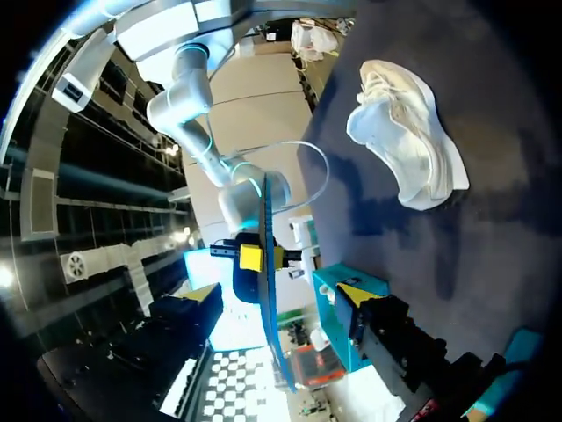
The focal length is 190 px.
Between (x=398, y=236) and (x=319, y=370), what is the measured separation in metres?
3.040

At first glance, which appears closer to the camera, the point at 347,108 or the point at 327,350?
the point at 347,108

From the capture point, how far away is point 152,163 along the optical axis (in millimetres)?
5213

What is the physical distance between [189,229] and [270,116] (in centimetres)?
611.9

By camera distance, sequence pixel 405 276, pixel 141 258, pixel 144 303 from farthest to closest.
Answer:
pixel 141 258, pixel 144 303, pixel 405 276

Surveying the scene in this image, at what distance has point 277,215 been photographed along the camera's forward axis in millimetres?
2316

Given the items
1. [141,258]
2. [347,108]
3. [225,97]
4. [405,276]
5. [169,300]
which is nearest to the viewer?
[169,300]

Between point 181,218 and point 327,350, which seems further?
point 181,218

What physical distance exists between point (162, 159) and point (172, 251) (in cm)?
346.2

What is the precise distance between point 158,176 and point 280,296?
5.899 m

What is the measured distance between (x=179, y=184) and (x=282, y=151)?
6.125 metres

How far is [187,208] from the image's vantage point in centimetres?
685.7

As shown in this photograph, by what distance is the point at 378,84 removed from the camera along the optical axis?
0.209 m

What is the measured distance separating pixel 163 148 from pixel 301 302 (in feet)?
22.923

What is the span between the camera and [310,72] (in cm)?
200.0

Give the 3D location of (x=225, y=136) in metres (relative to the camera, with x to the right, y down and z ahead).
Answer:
(-0.690, -0.998, 2.147)

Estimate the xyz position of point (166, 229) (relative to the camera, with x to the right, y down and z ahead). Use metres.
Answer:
(-4.158, 0.506, 5.926)

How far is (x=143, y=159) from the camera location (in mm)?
4759

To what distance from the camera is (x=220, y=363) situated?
5.447m

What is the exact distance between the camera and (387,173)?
1.208 feet

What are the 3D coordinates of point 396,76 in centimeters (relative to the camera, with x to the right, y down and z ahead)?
(18.5, -22.1, 18.7)

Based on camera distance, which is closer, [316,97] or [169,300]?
[169,300]

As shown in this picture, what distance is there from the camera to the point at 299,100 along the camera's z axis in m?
2.250
